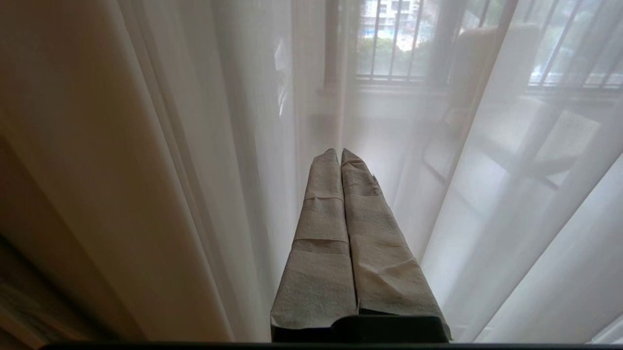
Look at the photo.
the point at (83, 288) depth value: 64.1 centimeters
